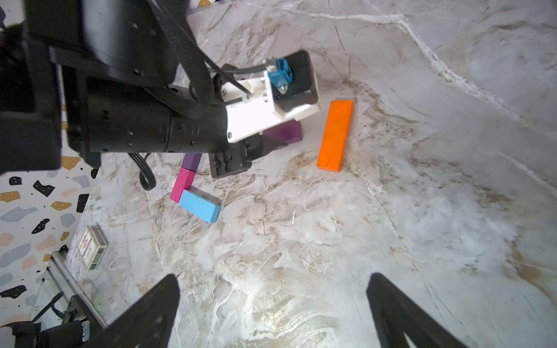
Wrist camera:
* **L/R of the orange block at (329, 161) w.r.t. gripper:** Right.
* **remaining stroke from fingertips to the purple block at (192, 166):** 10.6 in.
* **remaining fingertip advance to the orange block at (329, 161):** 6.5 in.
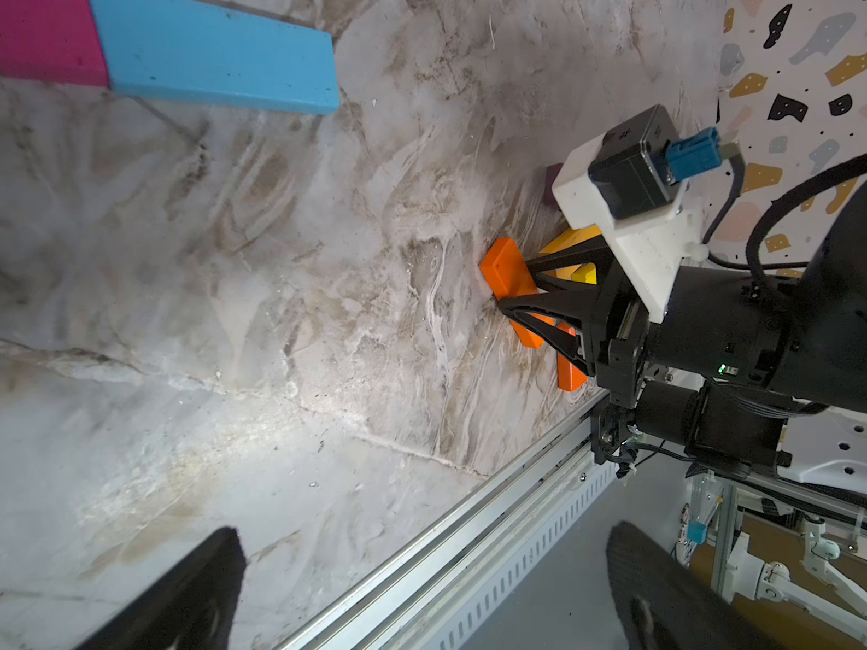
* **L/R of the pink block at (39, 40) w.r.t. gripper:** Left.
* **remaining stroke from fingertips to the pink block at (39, 40):** 3.0 in.
* **remaining fingertip advance to the blue block at (185, 50):** 4.0 in.
